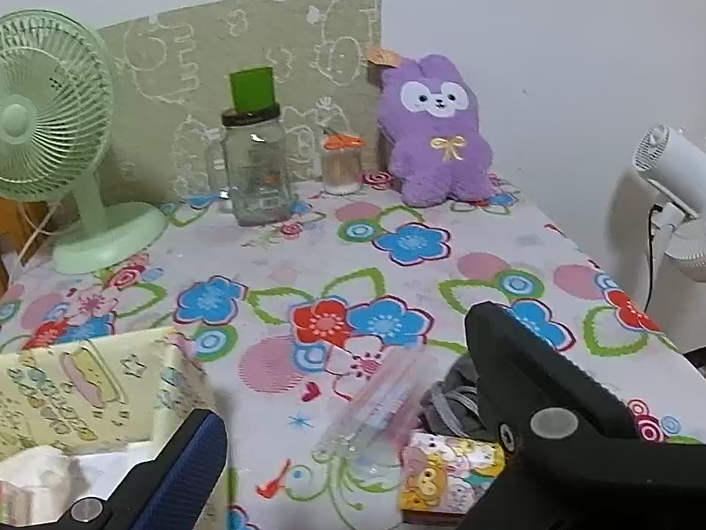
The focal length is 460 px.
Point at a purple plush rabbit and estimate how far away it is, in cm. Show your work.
Pixel: (440, 130)
Edges: (388, 144), (479, 122)
Apparent size = √((479 − 388)² + (144 − 122)²) = 94 px
True size ≈ 12.3 cm
Depth = focal length × true size / apparent size = 460 × 12.3 / 94 = 60.2 cm
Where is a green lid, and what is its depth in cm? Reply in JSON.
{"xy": [253, 90], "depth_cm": 46.5}
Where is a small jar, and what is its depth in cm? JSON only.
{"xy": [342, 164], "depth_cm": 59.0}
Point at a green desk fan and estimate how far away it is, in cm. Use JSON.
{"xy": [33, 123], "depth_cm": 32.8}
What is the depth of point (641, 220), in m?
0.861
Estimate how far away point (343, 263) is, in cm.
46.1
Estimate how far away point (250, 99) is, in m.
0.468
